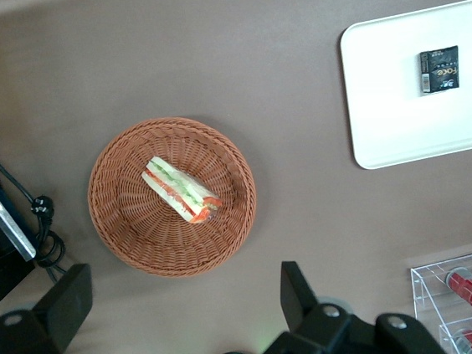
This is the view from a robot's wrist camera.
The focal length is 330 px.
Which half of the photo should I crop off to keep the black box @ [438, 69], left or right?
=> Left
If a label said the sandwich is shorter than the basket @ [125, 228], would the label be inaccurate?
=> No
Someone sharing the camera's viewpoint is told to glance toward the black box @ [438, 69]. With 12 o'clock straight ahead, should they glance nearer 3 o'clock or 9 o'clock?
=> 3 o'clock
